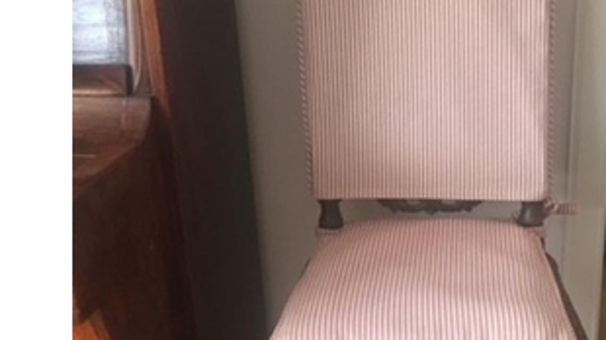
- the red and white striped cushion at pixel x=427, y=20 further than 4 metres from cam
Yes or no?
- No.
